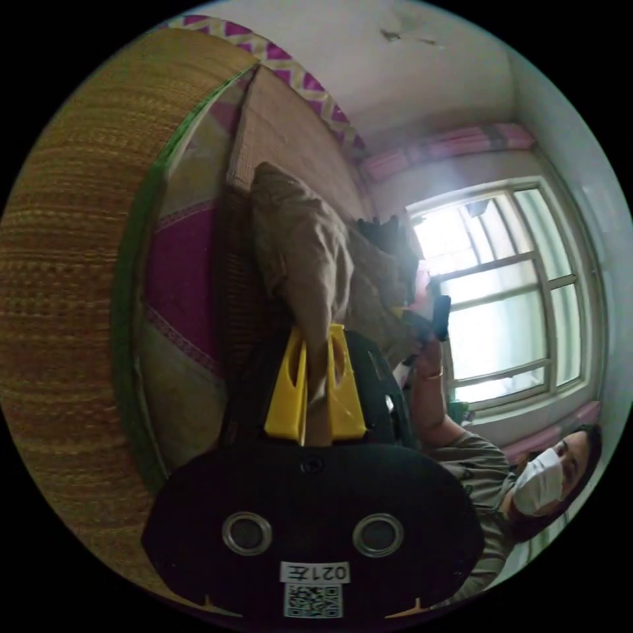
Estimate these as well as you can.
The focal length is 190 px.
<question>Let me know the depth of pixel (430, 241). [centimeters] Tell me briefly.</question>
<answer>Pixel (430, 241) has a depth from the camera of 162.8 centimeters.</answer>
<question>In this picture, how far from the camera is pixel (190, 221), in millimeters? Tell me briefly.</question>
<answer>Pixel (190, 221) sits 177 millimeters from the camera.</answer>
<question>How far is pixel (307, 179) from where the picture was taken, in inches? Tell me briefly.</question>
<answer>Pixel (307, 179) has a depth from the camera of 16.0 inches.</answer>
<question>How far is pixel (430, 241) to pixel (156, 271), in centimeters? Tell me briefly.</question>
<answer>A straight line from pixel (430, 241) to pixel (156, 271) would be 212.5 centimeters long.</answer>
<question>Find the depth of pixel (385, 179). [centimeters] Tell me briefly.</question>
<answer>Pixel (385, 179) appears at a camera distance of 154.5 centimeters.</answer>
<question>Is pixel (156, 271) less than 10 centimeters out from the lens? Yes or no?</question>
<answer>No.</answer>
